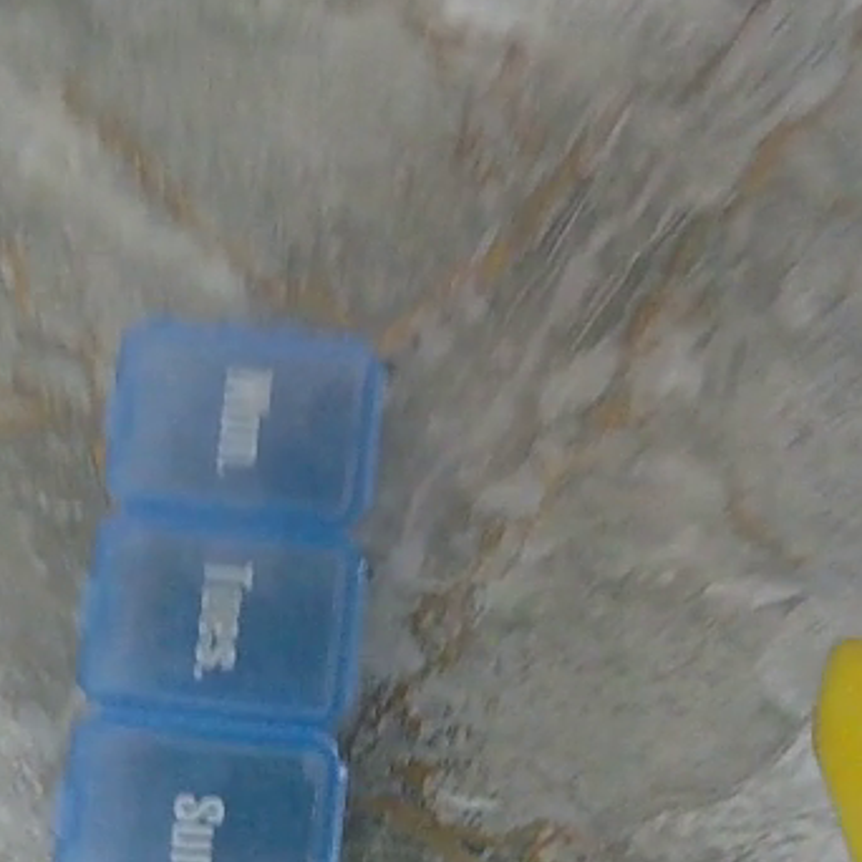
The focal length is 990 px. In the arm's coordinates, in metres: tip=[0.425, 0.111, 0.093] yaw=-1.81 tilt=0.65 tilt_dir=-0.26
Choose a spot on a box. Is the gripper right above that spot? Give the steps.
Box: at (223, 628)
Going straight down, the gripper lands at: (366, 641)
Offset right in the image ≈ -0.021 m
Offset up in the image ≈ 0.003 m
Image right, in the arm's axes = (cos(yaw), sin(yaw)) = (cos(-1.81), sin(-1.81)) = (-0.237, -0.972)
Image up, in the arm's axes = (-sin(yaw), cos(yaw)) = (0.972, -0.237)
Move = offset right × image right + offset up × image up = -0.021 × (-0.237, -0.972) + 0.003 × (0.972, -0.237) = (0.008, 0.020) m
Target = tip + move = (0.425, 0.111) + (0.008, 0.020) = (0.433, 0.131) m
Distance to move = √(0.008² + 0.020²) = 0.022 m
Lined up (within 0.02 m)? 0.022 ≥ 0.02, so no
